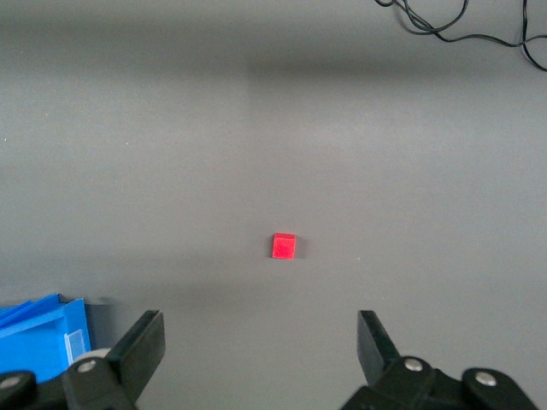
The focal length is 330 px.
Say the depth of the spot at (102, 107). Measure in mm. 571
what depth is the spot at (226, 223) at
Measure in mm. 591
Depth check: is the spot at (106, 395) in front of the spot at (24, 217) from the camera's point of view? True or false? True
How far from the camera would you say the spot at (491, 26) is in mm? 541
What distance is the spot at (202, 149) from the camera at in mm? 575
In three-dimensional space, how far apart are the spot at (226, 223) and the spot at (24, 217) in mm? 371
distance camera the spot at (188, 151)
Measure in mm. 576
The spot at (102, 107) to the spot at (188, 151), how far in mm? 167
